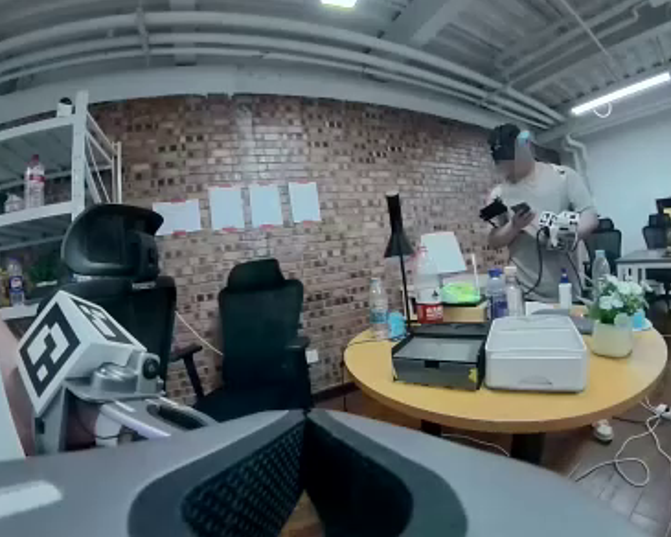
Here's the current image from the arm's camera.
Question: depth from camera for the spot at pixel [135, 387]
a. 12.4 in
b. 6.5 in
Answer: b. 6.5 in

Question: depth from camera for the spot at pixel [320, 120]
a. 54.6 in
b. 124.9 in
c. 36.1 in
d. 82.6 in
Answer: d. 82.6 in

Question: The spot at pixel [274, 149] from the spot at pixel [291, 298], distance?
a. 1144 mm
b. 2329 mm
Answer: a. 1144 mm

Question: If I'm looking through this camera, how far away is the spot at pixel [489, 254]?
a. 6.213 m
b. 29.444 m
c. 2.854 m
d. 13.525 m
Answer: c. 2.854 m

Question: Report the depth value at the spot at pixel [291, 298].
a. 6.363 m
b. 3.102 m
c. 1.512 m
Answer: c. 1.512 m

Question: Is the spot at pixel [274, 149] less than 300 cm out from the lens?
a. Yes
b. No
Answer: a. Yes

